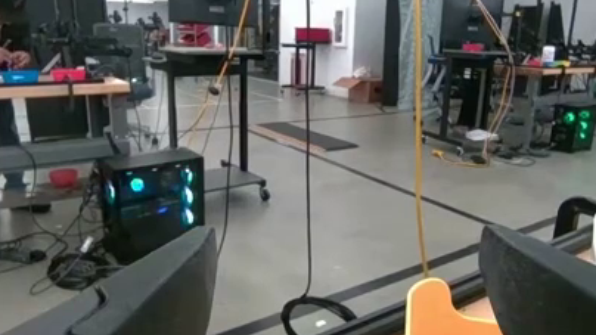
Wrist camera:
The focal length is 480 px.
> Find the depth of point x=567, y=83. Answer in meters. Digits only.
3.62
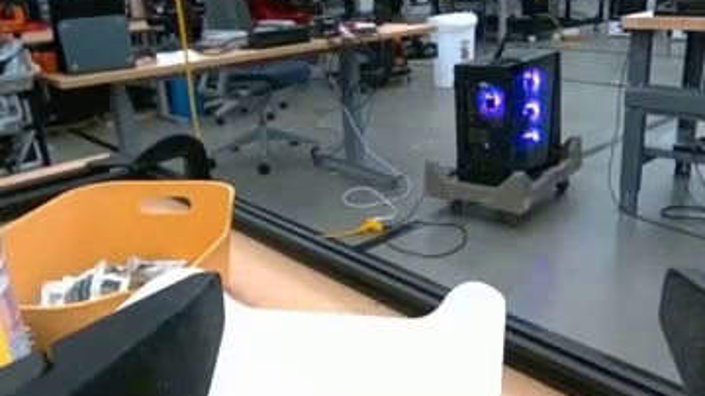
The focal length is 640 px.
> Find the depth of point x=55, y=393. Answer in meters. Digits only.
0.07
